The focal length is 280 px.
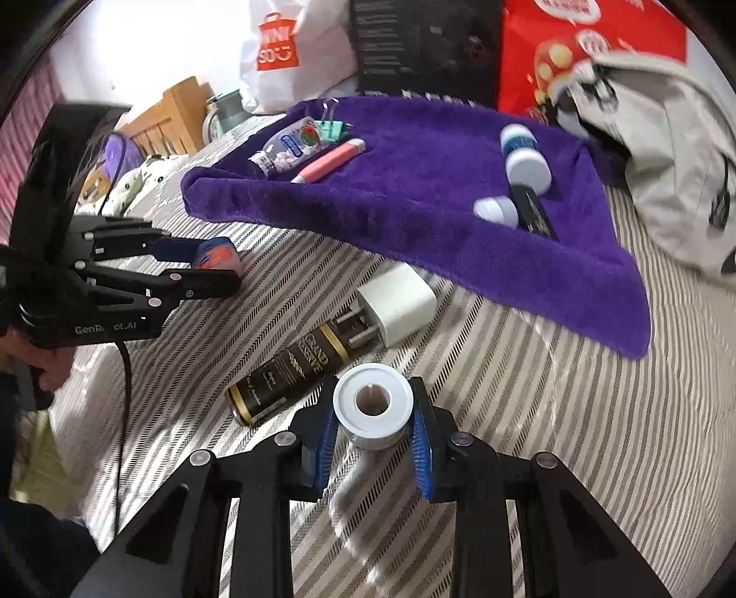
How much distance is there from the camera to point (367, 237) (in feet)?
0.547

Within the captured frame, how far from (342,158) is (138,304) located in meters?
0.207

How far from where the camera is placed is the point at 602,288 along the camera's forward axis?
107mm

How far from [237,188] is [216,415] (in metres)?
0.165

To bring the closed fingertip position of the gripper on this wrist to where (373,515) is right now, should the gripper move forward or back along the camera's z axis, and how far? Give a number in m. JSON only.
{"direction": "back", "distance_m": 0.032}

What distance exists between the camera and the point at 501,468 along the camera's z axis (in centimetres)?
6.0

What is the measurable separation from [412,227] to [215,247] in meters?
0.133

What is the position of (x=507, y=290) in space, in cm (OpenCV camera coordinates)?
(7.1, -1.2, 13.7)

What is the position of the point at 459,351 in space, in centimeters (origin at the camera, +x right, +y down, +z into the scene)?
(4.2, 1.9, 13.5)

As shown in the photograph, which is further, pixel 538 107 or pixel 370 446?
pixel 538 107

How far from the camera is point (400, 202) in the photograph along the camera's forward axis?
0.143 metres

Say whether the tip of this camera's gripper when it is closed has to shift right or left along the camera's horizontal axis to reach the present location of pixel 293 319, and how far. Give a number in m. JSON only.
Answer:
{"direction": "left", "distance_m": 0.046}

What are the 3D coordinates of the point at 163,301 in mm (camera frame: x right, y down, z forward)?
(-107, -6, 115)

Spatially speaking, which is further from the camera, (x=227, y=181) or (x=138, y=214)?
(x=138, y=214)

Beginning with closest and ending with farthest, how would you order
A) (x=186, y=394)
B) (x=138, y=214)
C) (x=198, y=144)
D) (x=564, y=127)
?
(x=186, y=394) < (x=564, y=127) < (x=138, y=214) < (x=198, y=144)

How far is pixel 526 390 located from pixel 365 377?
0.262 ft

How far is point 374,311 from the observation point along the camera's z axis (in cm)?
12.4

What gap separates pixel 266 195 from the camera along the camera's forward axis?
18.1cm

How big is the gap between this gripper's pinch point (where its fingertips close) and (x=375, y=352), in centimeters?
2.0

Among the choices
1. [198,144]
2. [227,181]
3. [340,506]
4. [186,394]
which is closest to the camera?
[340,506]

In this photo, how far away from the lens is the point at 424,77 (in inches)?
11.21

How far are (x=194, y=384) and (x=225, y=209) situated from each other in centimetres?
14.9

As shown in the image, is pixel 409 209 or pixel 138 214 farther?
pixel 138 214

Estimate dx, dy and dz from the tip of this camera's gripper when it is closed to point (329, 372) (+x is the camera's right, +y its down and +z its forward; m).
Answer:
(-0.022, -0.009, 0.002)

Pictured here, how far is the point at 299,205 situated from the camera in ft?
0.572

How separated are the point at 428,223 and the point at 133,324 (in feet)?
0.507

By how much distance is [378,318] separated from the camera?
0.400ft
